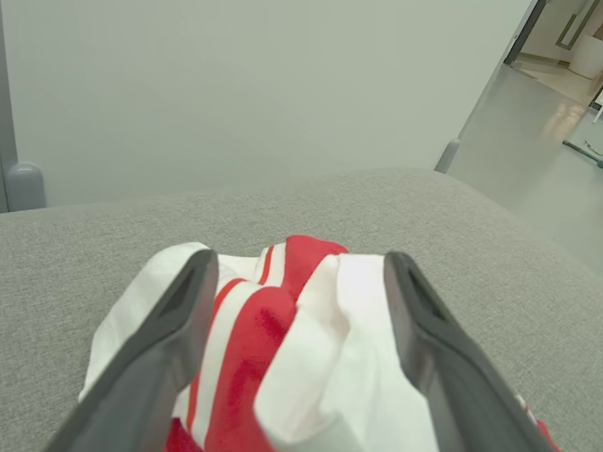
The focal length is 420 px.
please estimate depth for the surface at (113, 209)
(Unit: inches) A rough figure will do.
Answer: 12 in, roughly.
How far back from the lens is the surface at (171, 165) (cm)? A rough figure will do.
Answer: Its depth is about 65 cm.
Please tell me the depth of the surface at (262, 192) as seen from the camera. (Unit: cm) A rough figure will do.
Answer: Looks like 39 cm.
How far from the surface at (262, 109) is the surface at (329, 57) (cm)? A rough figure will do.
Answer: About 14 cm apart.
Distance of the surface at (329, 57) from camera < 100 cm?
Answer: yes
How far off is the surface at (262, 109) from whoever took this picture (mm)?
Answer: The depth is 688 mm.
